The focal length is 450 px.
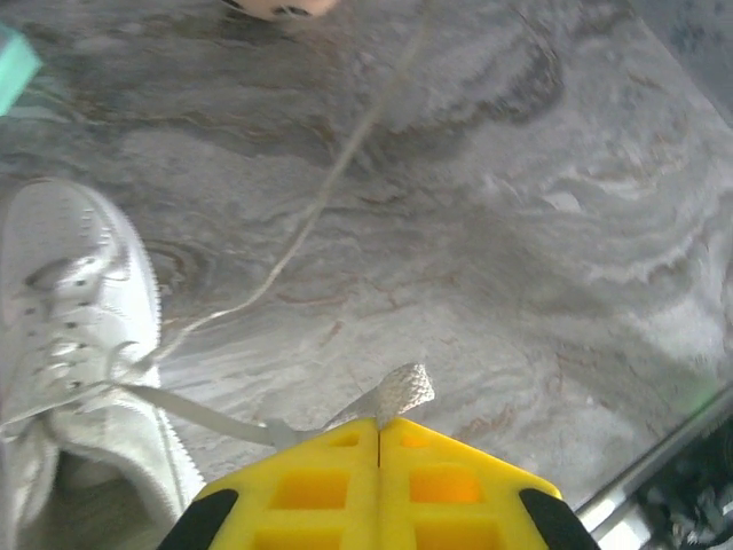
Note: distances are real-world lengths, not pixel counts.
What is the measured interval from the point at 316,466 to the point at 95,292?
0.749 ft

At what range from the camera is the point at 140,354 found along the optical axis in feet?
0.816

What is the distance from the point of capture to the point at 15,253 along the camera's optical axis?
0.848ft

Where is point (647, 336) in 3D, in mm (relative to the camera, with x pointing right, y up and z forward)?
(231, -51, 373)

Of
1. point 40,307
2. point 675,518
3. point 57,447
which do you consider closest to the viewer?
point 57,447

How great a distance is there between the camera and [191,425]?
298 mm

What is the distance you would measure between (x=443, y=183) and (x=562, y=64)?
0.198 meters

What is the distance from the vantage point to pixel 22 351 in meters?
0.239

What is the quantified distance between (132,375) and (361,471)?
0.209 m

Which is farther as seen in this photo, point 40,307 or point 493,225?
point 493,225

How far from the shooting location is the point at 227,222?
344 mm

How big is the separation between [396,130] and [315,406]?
0.241 m

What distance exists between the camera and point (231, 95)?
378mm

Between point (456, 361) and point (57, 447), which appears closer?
point (57, 447)

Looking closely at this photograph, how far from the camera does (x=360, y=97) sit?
0.398 meters

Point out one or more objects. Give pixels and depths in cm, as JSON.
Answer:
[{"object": "white sneaker", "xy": [69, 332], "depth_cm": 22.8}]

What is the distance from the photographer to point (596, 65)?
0.456 meters

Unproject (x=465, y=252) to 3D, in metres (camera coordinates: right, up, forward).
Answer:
(0.077, 0.019, 0.369)
